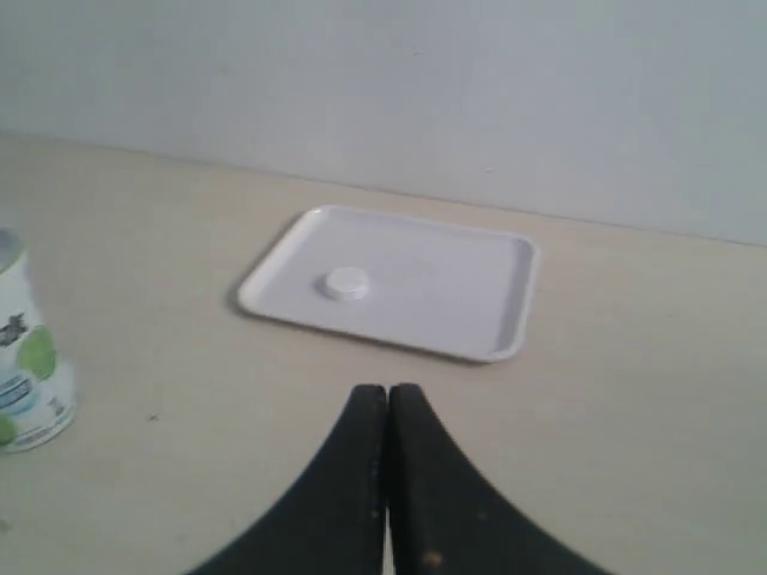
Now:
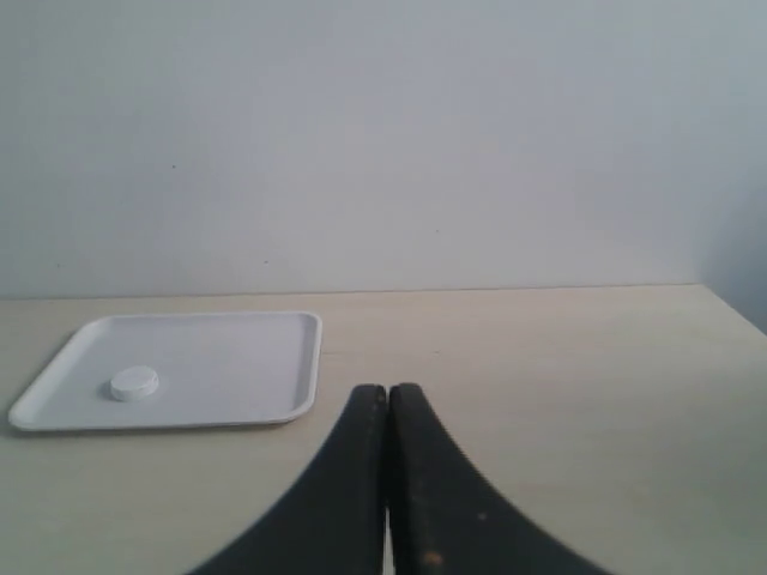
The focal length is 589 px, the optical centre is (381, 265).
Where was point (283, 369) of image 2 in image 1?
[490, 301]
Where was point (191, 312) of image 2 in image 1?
[403, 215]
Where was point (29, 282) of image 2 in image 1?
[262, 158]
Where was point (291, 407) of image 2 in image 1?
[494, 348]
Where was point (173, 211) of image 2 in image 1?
[401, 108]
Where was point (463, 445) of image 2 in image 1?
[689, 443]
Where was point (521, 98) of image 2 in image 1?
out of view
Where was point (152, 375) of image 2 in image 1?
[364, 279]
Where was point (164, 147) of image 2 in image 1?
[405, 38]
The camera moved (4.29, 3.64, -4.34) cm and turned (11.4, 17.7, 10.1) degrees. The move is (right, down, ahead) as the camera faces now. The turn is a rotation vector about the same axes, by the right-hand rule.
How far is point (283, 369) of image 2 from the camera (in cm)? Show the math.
Match in image 1: (490, 301)
Lens distortion: small
Corrected for the turn = (490, 301) rotated by (-11.4, -17.7, -10.1) degrees = (323, 417)
Shift in y = 417 - 369 = 48 px
Pixels from centre = 417 - 265 = 152 px
Depth = (focal length * move down - pixels from centre * move ahead) / shift = (589 * 3.64 - 152 * (-4.34)) / 48 = (2143.96 - (-659.68)) / 48 = 2803.64 / 48 = 58.4 cm
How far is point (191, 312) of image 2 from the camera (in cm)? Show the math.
Match in image 1: (403, 215)
Lens distortion: small
Corrected for the turn = (403, 215) rotated by (-11.4, -17.7, -10.1) degrees = (218, 347)
Shift in y = 347 - 312 = 35 px
Pixels from centre = 347 - 265 = 82 px
Depth = (focal length * move down - pixels from centre * move ahead) / shift = (589 * 3.64 - 82 * (-4.34)) / 35 = (2143.96 - (-355.88)) / 35 = 2499.84 / 35 = 71.4 cm
